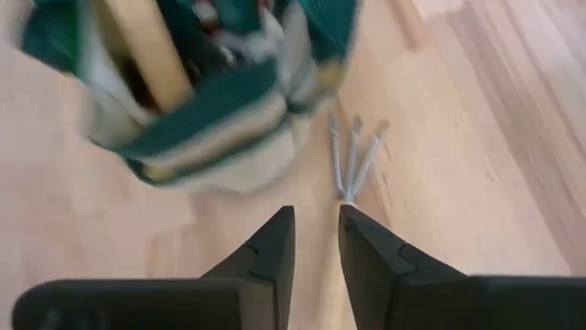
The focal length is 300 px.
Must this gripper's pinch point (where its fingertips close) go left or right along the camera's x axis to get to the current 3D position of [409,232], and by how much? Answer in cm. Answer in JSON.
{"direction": "right", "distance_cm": 7.9}

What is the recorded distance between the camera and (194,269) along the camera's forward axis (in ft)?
0.729

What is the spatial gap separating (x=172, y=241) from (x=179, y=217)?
1.8 centimetres

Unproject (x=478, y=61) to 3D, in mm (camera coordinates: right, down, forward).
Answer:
(158, -88, 247)

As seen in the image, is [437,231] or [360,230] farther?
[437,231]

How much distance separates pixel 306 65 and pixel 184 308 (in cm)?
10.1

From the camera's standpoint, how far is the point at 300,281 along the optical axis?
0.218 meters

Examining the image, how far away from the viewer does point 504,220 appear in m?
0.222

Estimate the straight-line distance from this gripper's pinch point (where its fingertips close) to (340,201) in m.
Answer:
0.122

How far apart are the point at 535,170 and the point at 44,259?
388mm

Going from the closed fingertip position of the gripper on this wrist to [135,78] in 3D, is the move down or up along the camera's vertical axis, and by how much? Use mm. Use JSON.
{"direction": "up", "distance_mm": 51}

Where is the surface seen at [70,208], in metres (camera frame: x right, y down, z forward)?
(-0.177, 0.033, 0.236)

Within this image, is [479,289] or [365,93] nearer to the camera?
[479,289]

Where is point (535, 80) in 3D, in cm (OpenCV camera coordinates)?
(20.1, -7.1, 24.2)

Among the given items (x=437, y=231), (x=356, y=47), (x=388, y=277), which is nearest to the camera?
(x=388, y=277)

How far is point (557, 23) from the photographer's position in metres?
0.251

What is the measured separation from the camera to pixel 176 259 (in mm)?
224

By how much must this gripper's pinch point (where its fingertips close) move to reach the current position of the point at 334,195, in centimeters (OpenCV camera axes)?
(2.3, 0.4, 12.0)

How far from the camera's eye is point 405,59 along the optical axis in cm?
25.0

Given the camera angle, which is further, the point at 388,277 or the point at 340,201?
the point at 340,201

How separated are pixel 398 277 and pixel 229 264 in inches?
1.39

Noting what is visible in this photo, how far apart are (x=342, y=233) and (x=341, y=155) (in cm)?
14.3

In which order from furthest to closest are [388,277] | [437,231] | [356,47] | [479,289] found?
[356,47] > [437,231] > [388,277] > [479,289]

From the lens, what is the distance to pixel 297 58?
113 millimetres

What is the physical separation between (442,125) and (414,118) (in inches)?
0.90

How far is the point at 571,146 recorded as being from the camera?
0.230 metres

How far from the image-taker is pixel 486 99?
0.788 ft
